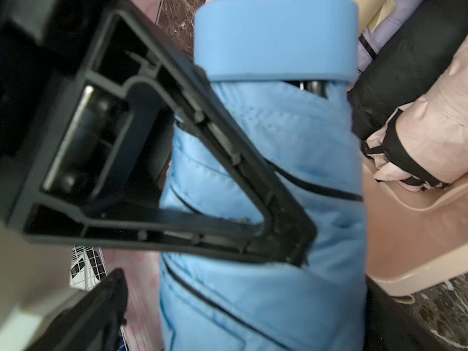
Distance to the camera of the storage box near <462, 251>, compared with the blue umbrella near <310, 137>: farther.
Since the blue umbrella near <310, 137> won't move, the storage box near <462, 251> must go to the left in the image to meet it.
For the blue umbrella near <310, 137> versus the storage box near <462, 251> in the camera frame, the vertical direction is up.
